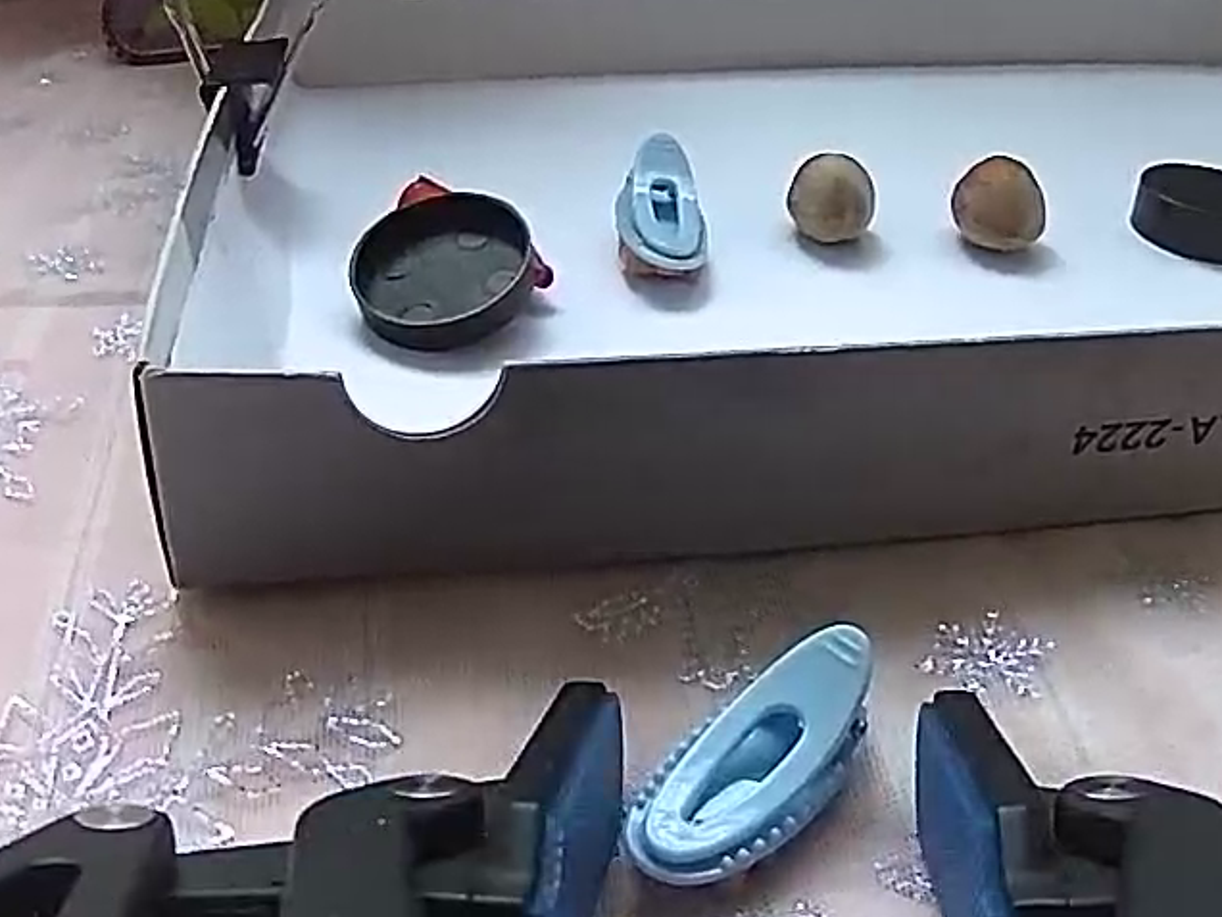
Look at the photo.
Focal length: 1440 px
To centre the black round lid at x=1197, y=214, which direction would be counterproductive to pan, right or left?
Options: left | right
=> left
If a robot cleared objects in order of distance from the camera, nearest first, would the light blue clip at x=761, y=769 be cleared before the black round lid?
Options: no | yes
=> yes
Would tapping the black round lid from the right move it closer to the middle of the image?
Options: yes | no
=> yes
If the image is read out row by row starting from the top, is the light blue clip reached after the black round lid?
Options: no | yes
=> yes
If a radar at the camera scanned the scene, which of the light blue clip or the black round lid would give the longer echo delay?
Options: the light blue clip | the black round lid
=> the black round lid
